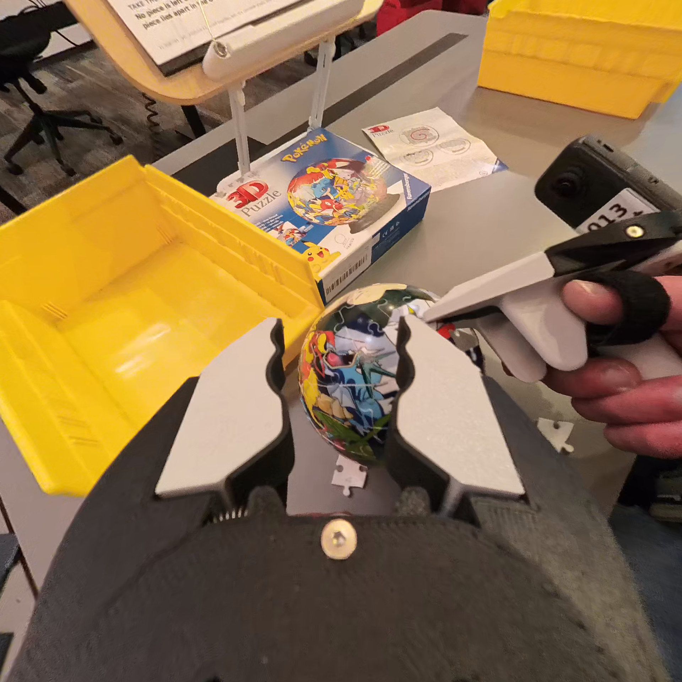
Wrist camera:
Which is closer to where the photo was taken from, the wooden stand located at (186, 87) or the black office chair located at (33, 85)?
The wooden stand.
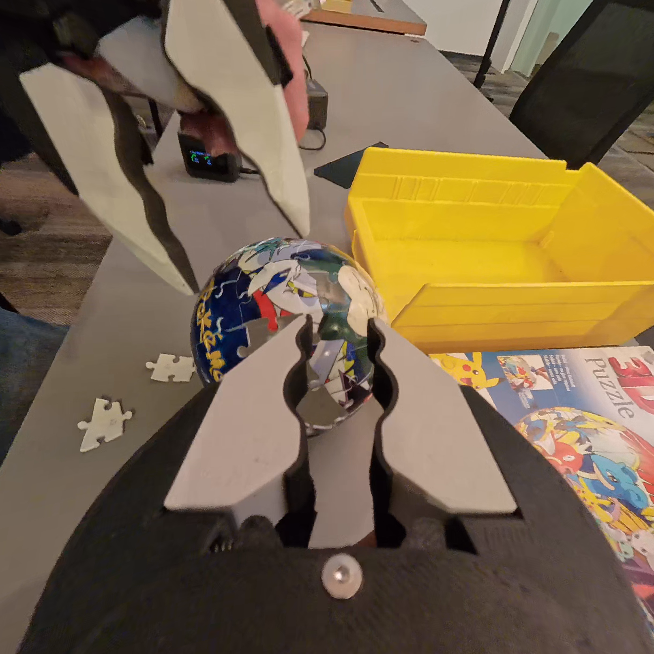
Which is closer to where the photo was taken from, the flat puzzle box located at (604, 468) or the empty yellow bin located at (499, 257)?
The flat puzzle box.
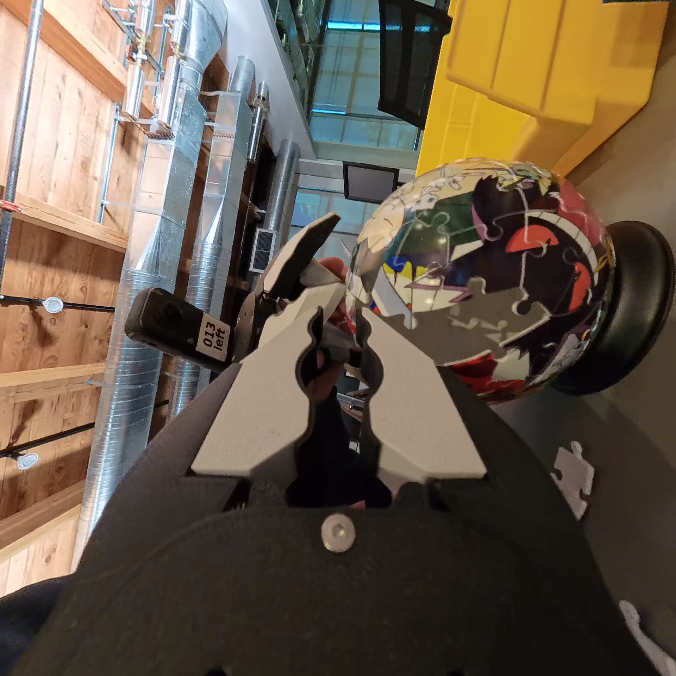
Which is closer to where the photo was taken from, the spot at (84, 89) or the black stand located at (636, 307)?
The black stand located at (636, 307).
